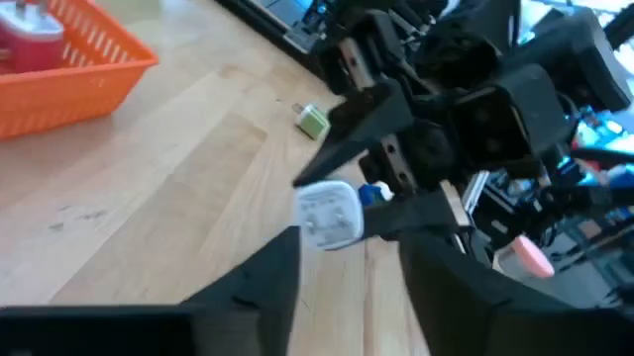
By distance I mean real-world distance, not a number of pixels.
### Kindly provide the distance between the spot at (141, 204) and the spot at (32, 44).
~123 mm

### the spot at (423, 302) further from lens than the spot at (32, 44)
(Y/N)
N

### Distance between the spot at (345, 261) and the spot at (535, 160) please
Straight line: 174 mm.

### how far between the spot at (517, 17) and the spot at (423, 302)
Around 296 mm.

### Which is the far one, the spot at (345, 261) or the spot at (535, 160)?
That would be the spot at (345, 261).

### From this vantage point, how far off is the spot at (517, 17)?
I'd say 276 mm.

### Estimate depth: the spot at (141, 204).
It's 207 mm away.

